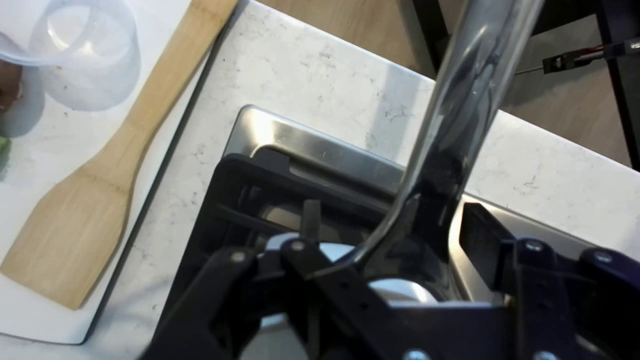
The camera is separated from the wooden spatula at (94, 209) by 264 millimetres.
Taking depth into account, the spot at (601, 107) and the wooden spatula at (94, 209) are 1544 millimetres apart.
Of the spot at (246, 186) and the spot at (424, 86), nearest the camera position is the spot at (246, 186).
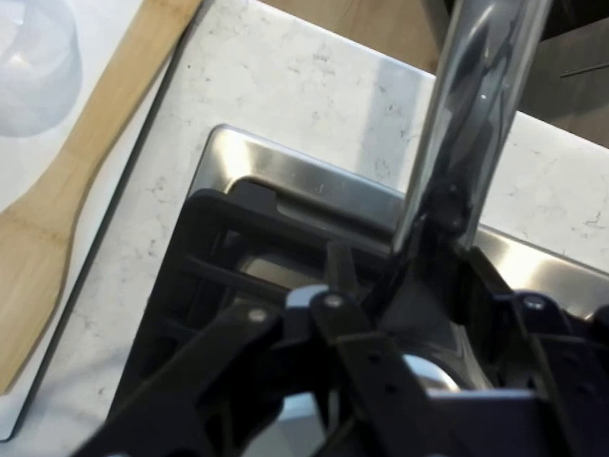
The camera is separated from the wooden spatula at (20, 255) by 283 millimetres.
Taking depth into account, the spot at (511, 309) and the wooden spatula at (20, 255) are 261 millimetres apart.
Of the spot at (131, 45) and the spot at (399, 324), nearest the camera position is the spot at (399, 324).
